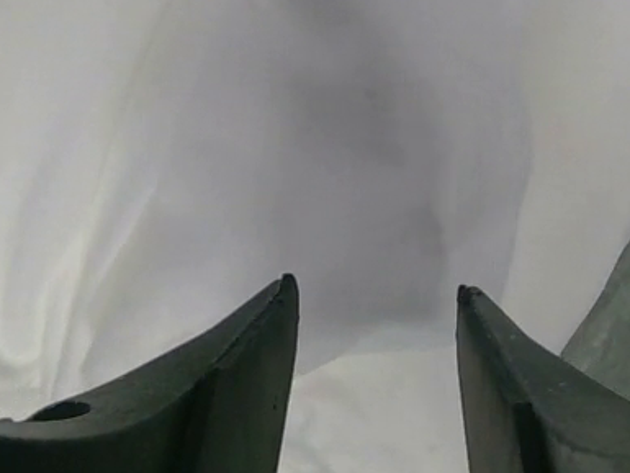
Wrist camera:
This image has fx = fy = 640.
[INFO] the white cloth at column 198, row 61 left or right of hand: left
[INFO] the white cloth at column 198, row 61 distance along gripper axis (centimeters): 7.5
